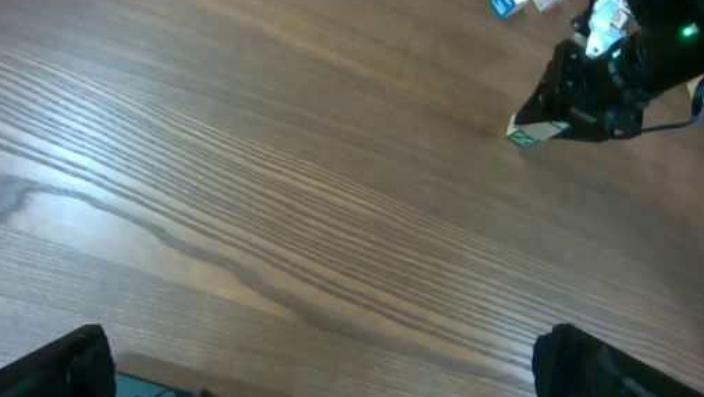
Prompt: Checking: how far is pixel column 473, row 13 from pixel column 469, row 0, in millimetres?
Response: Straight line: 18 millimetres.

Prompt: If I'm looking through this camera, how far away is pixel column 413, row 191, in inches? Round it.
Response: I'd say 19 inches.

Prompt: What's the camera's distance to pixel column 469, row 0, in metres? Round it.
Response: Maybe 0.58 metres.

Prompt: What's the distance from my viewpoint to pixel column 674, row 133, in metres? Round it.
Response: Approximately 0.62 metres.

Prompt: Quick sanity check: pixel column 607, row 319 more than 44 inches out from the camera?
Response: nope

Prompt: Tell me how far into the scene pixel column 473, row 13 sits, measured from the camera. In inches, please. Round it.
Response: I'd say 23 inches.

